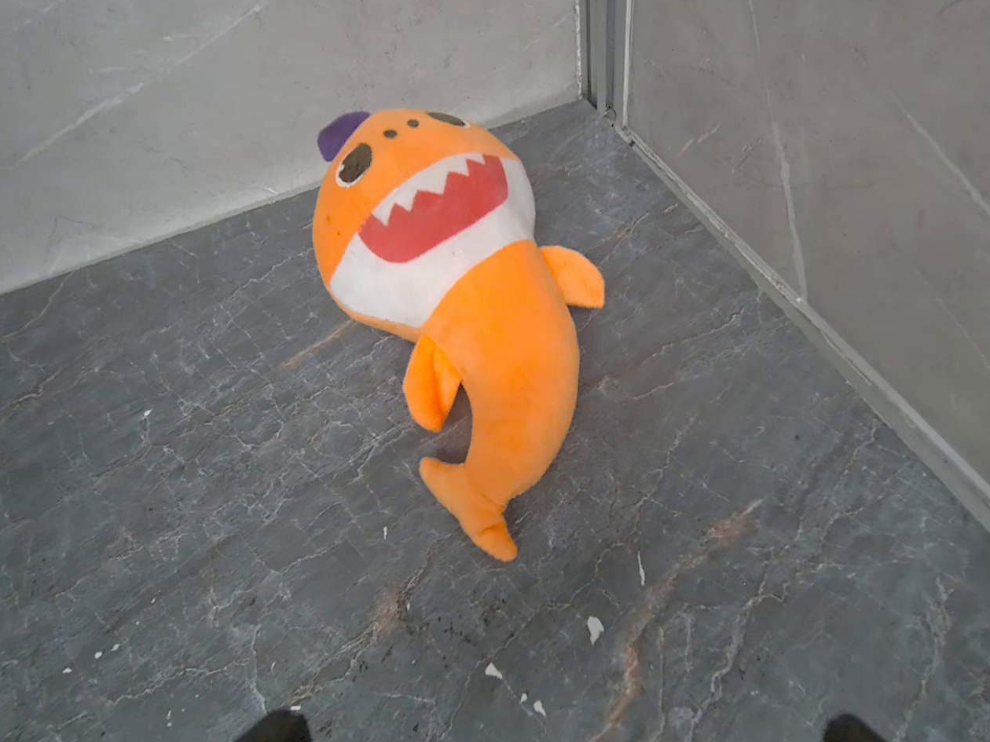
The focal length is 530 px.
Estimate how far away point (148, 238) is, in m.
0.418
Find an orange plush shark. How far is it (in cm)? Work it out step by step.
Pixel: (463, 289)
Endpoints: (378, 112), (553, 459)
Size in pixels = sqrt((553 - 378)**2 + (459 - 112)**2) = 389 px
True size ~ 18.9 cm
Depth = focal length * true size / size in pixels = 530 * 18.9 / 389 = 25.8 cm
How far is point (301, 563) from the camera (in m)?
0.261
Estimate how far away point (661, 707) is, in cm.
21.8
